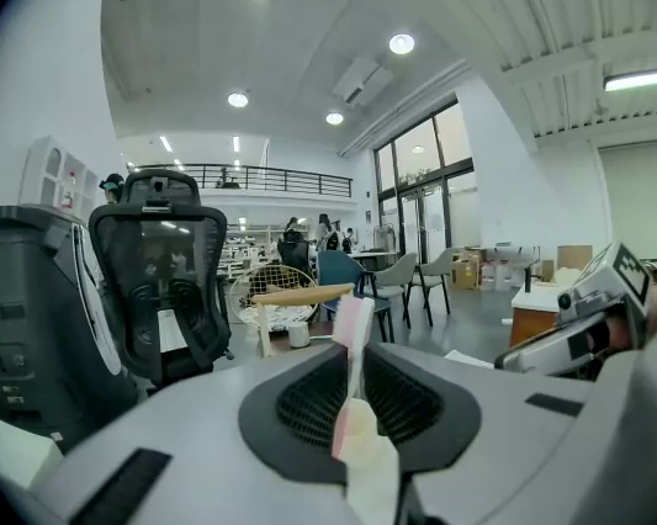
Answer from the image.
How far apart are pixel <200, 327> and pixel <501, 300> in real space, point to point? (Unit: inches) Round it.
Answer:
127 inches
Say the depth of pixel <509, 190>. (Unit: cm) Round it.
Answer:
232 centimetres
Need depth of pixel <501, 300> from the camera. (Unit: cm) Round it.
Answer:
196 centimetres
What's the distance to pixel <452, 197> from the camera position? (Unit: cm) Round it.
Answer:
371 centimetres
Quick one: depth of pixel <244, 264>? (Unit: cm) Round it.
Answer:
562 centimetres
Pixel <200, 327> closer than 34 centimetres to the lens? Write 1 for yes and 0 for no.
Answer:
0
